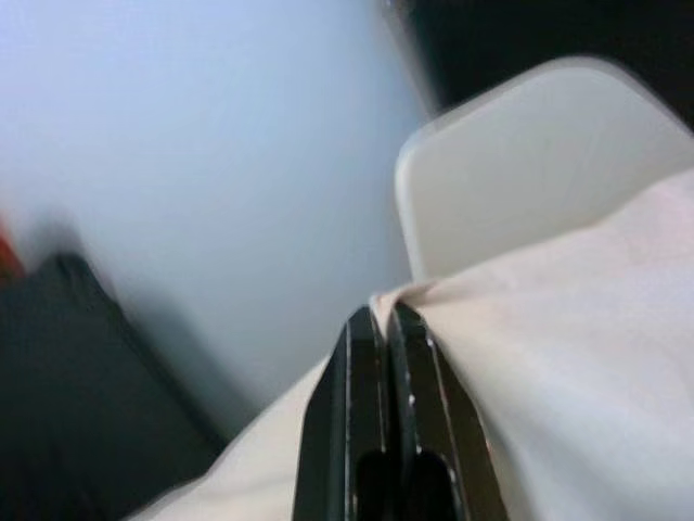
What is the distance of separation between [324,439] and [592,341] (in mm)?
57

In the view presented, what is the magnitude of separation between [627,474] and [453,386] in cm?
3.1

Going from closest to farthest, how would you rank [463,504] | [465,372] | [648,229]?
[463,504] < [465,372] < [648,229]

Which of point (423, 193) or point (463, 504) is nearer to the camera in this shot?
point (463, 504)

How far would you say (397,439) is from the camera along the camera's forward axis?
0.072 meters

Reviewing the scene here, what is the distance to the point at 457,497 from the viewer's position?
6.3 centimetres

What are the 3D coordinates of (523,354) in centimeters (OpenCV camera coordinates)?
(3.3, 1.8, 8.4)

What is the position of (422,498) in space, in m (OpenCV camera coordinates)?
(0.011, 0.035, 0.066)

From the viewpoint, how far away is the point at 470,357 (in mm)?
87

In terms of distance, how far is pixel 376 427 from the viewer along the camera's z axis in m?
0.071

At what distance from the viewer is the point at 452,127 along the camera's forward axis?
38.2cm

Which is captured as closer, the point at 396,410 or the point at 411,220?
the point at 396,410

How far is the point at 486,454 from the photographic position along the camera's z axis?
0.065m

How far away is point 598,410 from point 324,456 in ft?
0.154

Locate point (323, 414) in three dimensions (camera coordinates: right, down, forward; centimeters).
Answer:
(-0.4, 2.5, 7.4)

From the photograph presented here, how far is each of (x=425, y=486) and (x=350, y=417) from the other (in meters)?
0.015

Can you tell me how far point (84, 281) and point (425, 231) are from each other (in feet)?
1.069

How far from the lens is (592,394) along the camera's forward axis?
3.03 inches

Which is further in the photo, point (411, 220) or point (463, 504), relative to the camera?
point (411, 220)

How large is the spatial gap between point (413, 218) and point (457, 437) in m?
0.321

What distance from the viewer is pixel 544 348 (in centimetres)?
8.5

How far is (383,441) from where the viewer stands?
0.069 metres

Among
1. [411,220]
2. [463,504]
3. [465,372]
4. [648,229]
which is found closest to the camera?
[463,504]
